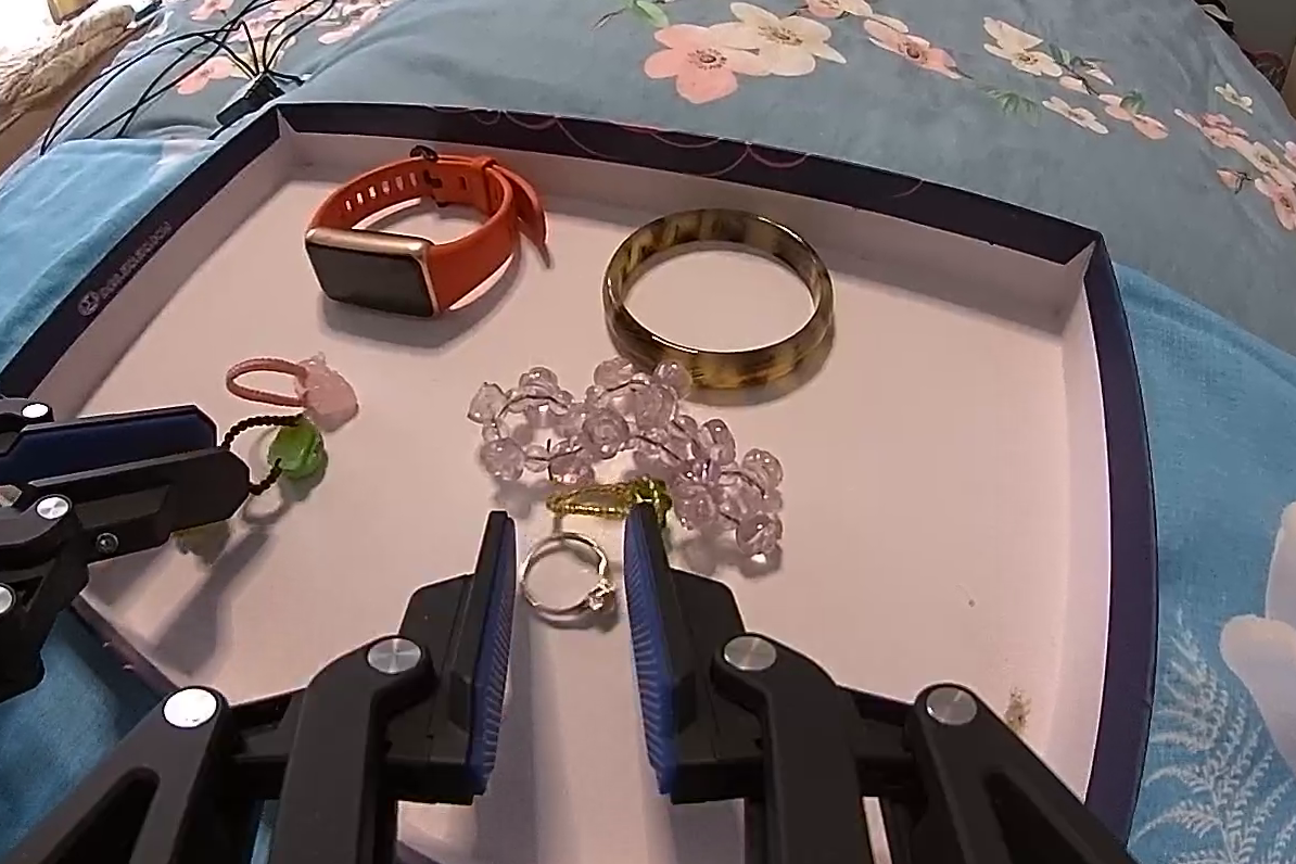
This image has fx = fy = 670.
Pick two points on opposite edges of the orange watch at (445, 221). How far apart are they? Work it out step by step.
True size ≈ 6.9 cm
Opposite edges: (320, 284), (526, 182)
Size in the image = √((526 − 320)² + (284 − 182)²) = 230 px
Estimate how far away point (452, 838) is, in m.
0.10
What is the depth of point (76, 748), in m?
0.11
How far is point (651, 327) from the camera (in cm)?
17.3
